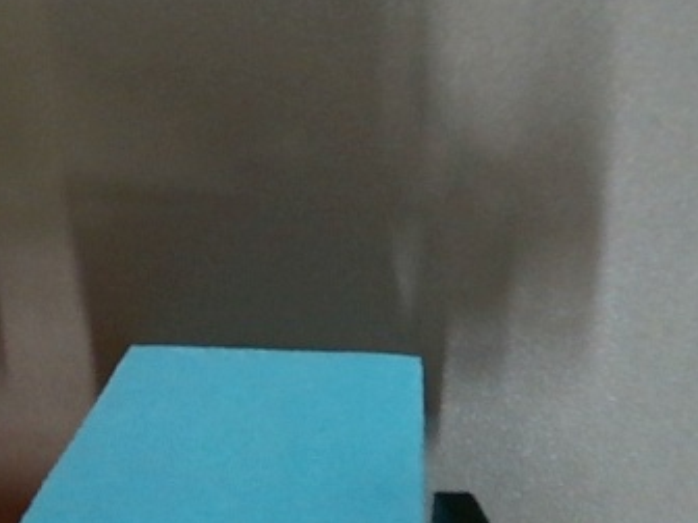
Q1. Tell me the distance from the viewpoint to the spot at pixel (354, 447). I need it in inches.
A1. 5.3 in.

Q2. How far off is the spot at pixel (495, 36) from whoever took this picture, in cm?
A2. 14.2 cm.

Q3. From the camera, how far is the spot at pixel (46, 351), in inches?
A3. 6.7 in.

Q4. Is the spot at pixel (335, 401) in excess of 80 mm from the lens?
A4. Yes.

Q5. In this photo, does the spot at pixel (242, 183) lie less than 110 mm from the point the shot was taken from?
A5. No.

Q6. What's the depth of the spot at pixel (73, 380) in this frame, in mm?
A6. 173 mm.

